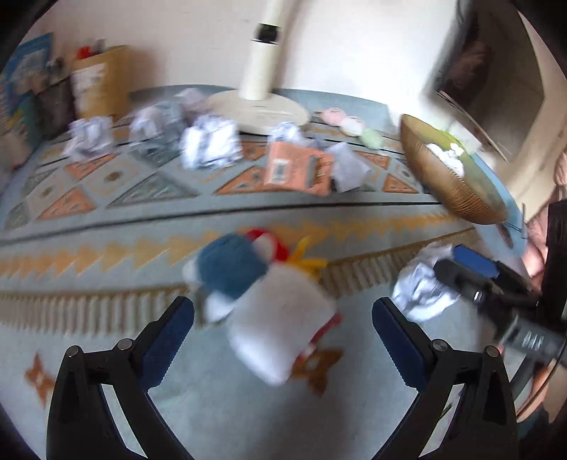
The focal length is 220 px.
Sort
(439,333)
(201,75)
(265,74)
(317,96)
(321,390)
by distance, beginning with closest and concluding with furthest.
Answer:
(321,390) < (439,333) < (265,74) < (201,75) < (317,96)

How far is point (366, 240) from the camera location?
188 mm

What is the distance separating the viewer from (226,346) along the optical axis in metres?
0.11

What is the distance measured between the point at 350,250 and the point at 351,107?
373mm

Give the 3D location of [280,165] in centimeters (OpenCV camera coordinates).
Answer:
(-0.1, -6.1, 17.9)

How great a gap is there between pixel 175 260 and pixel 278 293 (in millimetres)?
81

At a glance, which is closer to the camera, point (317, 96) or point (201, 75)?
point (201, 75)

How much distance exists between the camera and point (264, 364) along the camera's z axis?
8.6cm

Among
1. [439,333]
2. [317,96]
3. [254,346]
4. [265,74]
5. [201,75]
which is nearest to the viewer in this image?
[254,346]

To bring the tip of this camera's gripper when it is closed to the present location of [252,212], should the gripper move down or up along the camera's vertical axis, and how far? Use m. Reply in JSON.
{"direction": "up", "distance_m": 0.054}

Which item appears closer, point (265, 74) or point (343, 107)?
point (265, 74)

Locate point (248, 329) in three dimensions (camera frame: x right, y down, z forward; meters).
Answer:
(-0.014, 0.040, 0.087)

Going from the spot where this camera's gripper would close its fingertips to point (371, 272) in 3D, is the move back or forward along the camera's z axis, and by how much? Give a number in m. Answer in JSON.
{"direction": "forward", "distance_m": 0.036}

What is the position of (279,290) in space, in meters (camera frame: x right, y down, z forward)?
(-0.001, 0.025, 0.097)

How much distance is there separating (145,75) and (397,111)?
0.57 m

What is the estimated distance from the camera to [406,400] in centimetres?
10.5

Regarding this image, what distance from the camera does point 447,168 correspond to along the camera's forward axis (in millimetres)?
202

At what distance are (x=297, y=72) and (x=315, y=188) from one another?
0.30 metres

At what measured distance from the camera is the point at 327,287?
0.491 ft

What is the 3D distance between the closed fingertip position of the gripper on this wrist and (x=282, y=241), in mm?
46

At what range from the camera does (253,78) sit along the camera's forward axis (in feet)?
0.85

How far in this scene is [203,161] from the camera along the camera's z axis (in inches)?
7.00

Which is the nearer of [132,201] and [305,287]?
[305,287]

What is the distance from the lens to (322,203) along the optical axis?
202 mm

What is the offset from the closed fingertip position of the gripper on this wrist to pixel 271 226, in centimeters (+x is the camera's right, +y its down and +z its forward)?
(-0.7, -4.2, 4.1)

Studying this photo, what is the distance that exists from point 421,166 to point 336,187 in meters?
0.16

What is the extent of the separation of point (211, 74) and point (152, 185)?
0.875 ft
